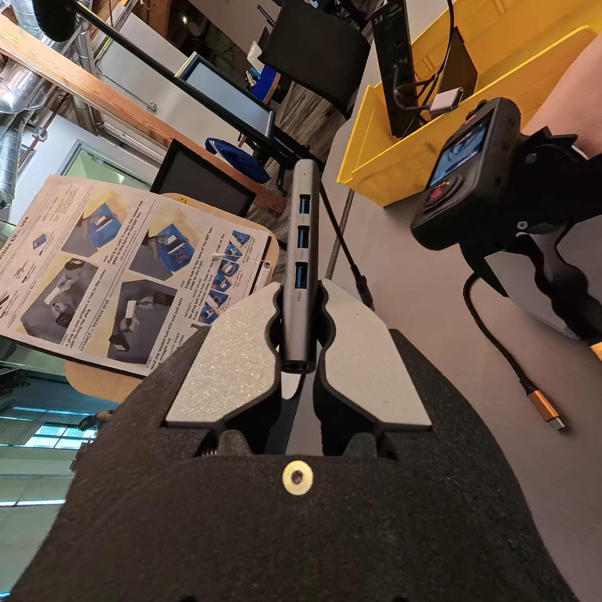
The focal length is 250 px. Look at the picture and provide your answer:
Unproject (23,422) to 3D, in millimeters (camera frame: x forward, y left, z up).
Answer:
(4889, 5368, -2358)

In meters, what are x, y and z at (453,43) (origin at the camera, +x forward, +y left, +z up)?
(0.345, -0.209, 0.352)

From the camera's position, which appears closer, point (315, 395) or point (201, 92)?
point (315, 395)

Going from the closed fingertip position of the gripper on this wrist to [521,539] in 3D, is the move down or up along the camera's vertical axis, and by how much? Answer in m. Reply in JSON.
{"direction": "down", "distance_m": 0.051}

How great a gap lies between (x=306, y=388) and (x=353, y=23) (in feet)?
17.598

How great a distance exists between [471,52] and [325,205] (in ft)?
1.069

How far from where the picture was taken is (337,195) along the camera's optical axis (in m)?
0.627

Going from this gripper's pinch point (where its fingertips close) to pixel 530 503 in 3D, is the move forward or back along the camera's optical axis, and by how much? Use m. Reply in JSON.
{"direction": "forward", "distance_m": 0.044}

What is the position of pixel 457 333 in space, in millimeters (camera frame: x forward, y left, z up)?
(275, -170, -36)

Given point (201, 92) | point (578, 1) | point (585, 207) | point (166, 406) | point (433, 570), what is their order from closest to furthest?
point (433, 570), point (166, 406), point (585, 207), point (578, 1), point (201, 92)

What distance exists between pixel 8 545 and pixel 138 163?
4.922 m

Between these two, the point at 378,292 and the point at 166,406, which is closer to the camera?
the point at 166,406

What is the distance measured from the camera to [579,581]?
0.523ft

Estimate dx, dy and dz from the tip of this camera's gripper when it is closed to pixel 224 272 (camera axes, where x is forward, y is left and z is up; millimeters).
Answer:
(284, 128, 40)

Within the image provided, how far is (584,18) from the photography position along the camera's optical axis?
288 millimetres

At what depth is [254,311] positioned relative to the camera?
0.102 m

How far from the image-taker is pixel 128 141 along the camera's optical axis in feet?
12.572

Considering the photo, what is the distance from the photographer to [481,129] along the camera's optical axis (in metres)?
0.147

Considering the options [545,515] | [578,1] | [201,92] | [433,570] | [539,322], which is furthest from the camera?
[201,92]

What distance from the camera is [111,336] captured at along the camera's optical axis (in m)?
0.372

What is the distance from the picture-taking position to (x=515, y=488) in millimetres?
52

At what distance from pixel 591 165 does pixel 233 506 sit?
0.229 m

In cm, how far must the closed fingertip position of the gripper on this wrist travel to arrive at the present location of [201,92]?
91.2

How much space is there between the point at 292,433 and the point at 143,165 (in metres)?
4.411

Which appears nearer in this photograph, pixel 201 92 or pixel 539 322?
pixel 539 322

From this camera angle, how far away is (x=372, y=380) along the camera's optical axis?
74mm

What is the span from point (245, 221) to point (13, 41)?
127.27 inches
